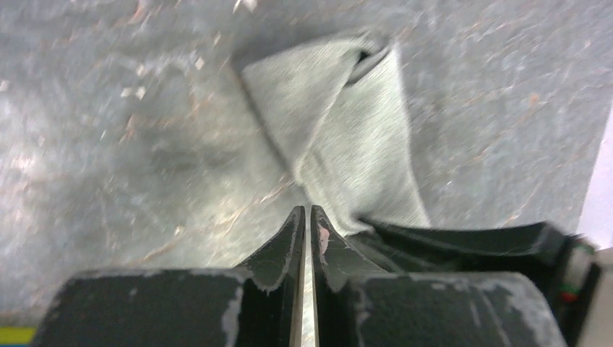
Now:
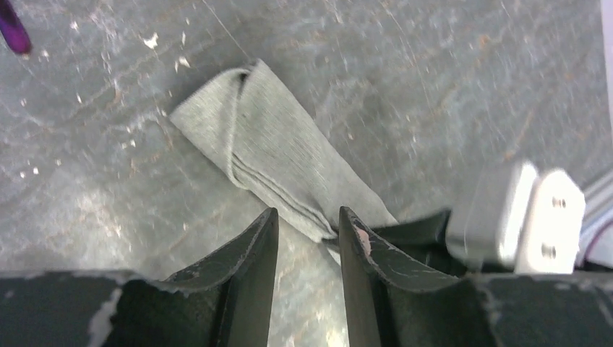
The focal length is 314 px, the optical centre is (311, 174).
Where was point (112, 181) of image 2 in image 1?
[90, 140]
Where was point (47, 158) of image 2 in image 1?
out of view
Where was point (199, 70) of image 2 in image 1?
[264, 21]
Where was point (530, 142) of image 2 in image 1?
[530, 210]
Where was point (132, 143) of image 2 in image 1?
[139, 92]
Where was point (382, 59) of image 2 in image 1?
[453, 86]
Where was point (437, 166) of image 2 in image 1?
[458, 216]
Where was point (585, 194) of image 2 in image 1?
hidden
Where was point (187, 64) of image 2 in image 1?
[251, 8]
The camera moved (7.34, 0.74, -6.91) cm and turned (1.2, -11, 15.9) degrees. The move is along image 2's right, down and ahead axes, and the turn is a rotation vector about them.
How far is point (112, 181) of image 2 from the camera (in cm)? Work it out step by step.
Same point in image 1: (90, 140)
Lens distortion: small
Corrected for the turn = (90, 140) rotated by (-1.2, 11, -15.9) degrees = (170, 197)
Disparity in x = 170 - 112 = 58 px
Pixels from centre = 170 - 311 = -141 px
Depth = (focal length * move right - pixels from centre * move ahead) / disparity = (314 * 7.34 - (-141) * (-6.91)) / 58 = (2304.76 - 974.31) / 58 = 1330.45 / 58 = 22.9 cm
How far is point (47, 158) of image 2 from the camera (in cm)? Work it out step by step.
Same point in image 1: out of view, so can't triangulate
Depth by eye ≈ 20.9 cm
